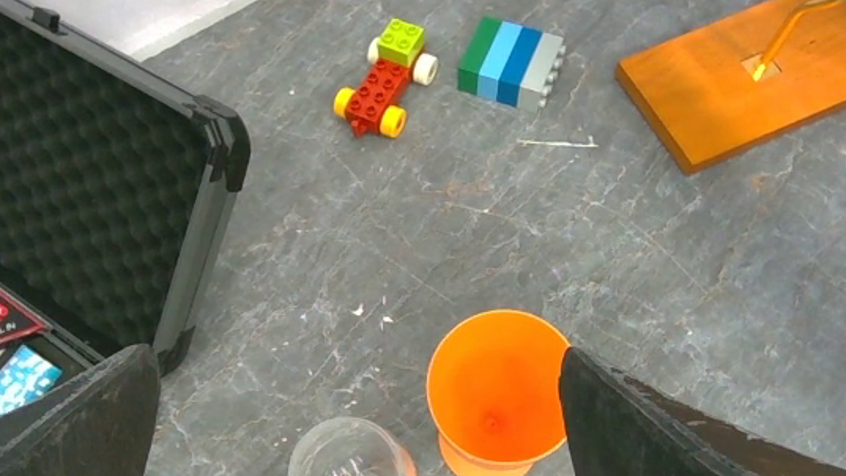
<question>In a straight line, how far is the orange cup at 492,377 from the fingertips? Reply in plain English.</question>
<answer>Distance is 0.297 m.</answer>
